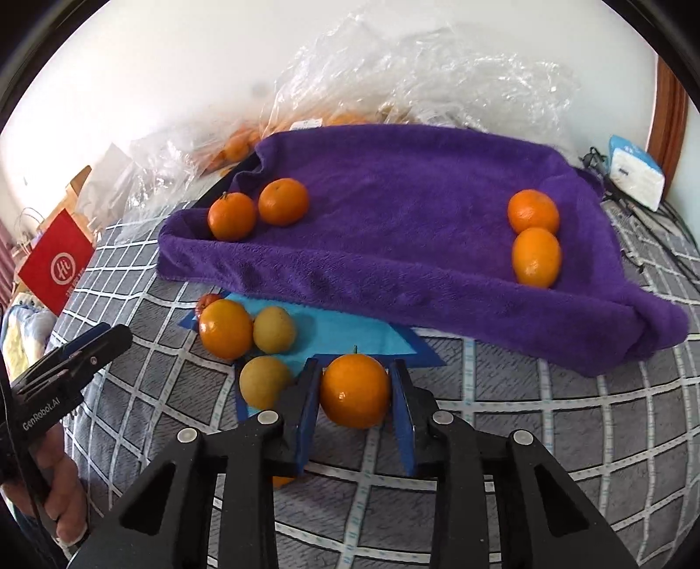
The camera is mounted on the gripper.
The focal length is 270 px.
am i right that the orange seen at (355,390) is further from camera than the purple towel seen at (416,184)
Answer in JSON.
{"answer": false}
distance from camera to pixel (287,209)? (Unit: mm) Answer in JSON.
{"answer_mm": 193}
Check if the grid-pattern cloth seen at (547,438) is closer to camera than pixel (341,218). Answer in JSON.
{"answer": true}
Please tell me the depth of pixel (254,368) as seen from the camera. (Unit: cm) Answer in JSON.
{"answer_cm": 11.8}
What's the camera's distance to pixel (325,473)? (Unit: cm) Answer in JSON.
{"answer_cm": 10.3}
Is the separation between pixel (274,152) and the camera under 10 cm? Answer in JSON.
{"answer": false}
